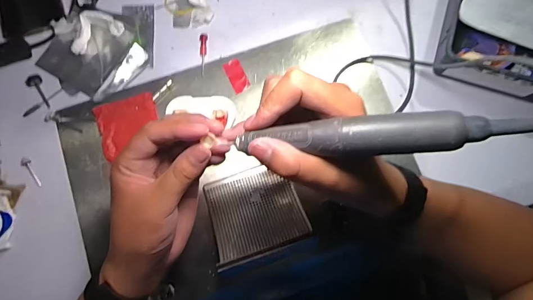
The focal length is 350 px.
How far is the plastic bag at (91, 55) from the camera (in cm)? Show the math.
Edges: (131, 18), (65, 92)
True span ≈ 12.3 cm
Apparent span = √((131 − 65)² + (92 − 18)²) = 99 px
Depth = focal length × true span ÷ apparent span = 350 × 12.3 ÷ 99 = 43.5 cm
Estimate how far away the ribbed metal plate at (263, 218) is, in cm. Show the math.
Edges: (212, 228), (298, 197)
True span ≈ 10.3 cm
Apparent span = √((298 − 212)² + (228 − 197)²) = 91 px
Depth = focal length × true span ÷ apparent span = 350 × 10.3 ÷ 91 = 39.6 cm
